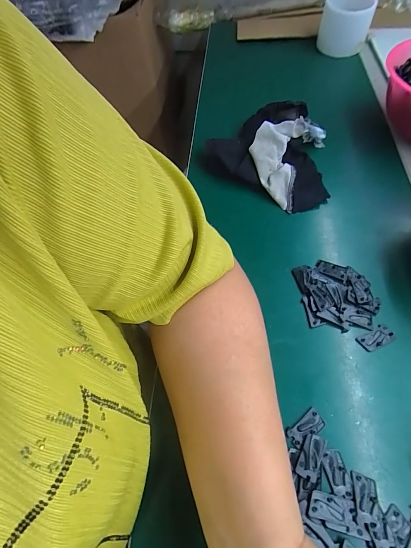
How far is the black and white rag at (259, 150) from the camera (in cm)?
41.3
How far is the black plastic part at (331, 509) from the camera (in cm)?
22.5
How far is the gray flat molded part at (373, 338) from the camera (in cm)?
29.2
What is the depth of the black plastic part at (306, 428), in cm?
25.6
